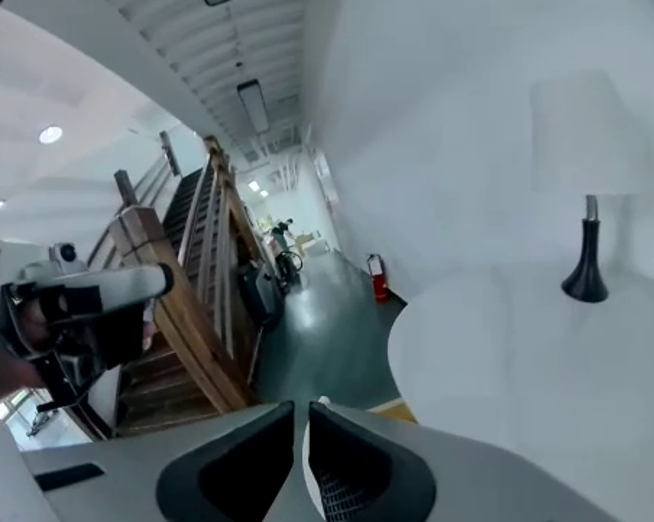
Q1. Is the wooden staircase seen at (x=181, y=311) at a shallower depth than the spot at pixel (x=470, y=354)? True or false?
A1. false

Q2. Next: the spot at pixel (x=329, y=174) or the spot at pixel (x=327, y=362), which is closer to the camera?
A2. the spot at pixel (x=327, y=362)

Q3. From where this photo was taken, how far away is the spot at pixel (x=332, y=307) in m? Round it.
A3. 2.3 meters

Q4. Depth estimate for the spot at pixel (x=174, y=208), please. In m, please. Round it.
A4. 3.2 meters

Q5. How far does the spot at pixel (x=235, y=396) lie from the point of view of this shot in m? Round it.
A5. 0.9 meters

